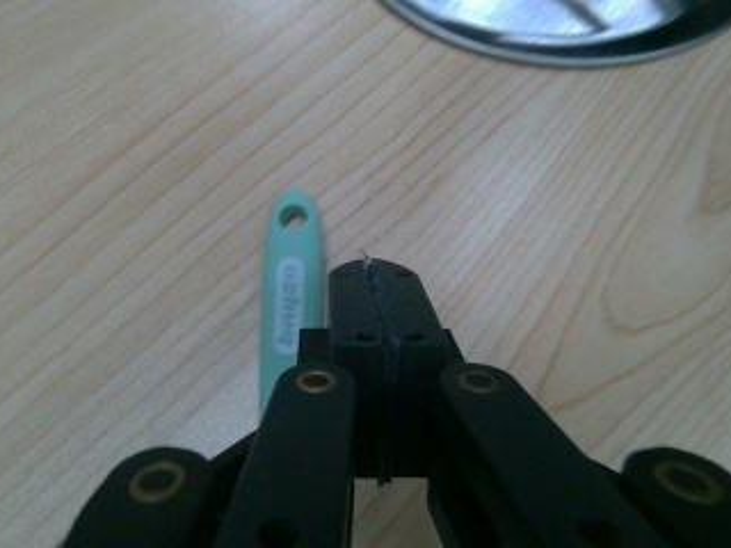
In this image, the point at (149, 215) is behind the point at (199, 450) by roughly 2.3 cm.
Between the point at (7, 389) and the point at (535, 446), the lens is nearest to the point at (535, 446).
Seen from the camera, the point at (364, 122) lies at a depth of 14.8 cm.
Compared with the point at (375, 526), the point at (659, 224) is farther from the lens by 3.0 cm.
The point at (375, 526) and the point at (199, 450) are 4.3 cm apart.
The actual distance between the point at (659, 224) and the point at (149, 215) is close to 13.7 cm.
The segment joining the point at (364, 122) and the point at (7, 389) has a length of 12.1 cm.
